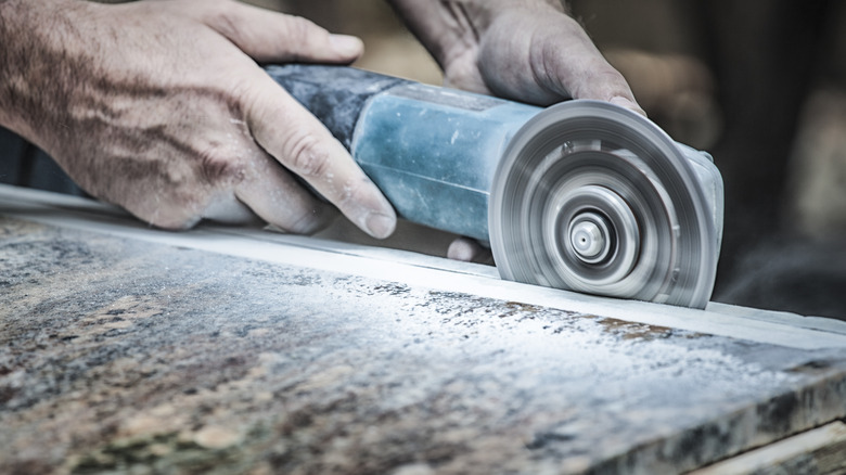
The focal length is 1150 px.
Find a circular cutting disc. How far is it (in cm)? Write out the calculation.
Pixel: (602, 208)
Opposite edges: (502, 158), (715, 265)
Size in the image = √((715 - 502)² + (265 - 158)²) = 238 px
Real size ≈ 12.0 cm
Distance = focal length × real size / size in the image = 1150 × 12.0 / 238 = 58.0 cm
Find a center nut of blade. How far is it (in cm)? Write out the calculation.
Pixel: (590, 238)
Opposite edges: (582, 213), (598, 261)
Size in the image = √((598 - 582)² + (261 - 213)²) = 51 px
Real size ≈ 2.6 cm
Distance = focal length × real size / size in the image = 1150 × 2.6 / 51 = 58.6 cm
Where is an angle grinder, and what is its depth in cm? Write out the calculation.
Pixel: (532, 182)
Opposite edges: (265, 68), (717, 251)
Size in the image = √((717 - 265)² + (251 - 68)²) = 488 px
Real size ≈ 25.6 cm
Distance = focal length × real size / size in the image = 1150 × 25.6 / 488 = 60.3 cm
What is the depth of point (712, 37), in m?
0.752
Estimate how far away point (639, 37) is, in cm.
72.0
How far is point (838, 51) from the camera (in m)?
0.763
